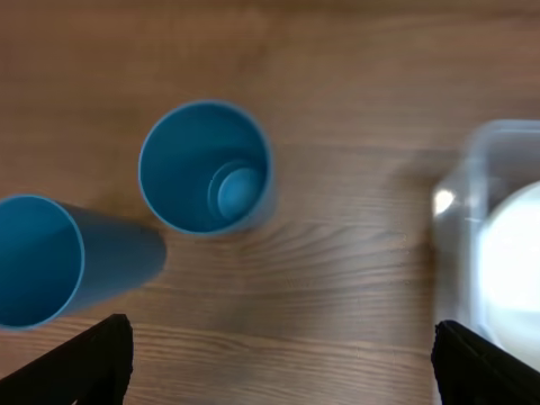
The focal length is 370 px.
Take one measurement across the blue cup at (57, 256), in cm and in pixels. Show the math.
True size ≈ 8.4 cm
Edge pixels: (33, 195), (78, 309)
Apparent size = √((78 - 33)² + (309 - 195)²) = 123 px
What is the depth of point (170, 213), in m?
0.257
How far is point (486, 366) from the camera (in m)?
0.071
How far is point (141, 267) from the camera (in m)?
0.336
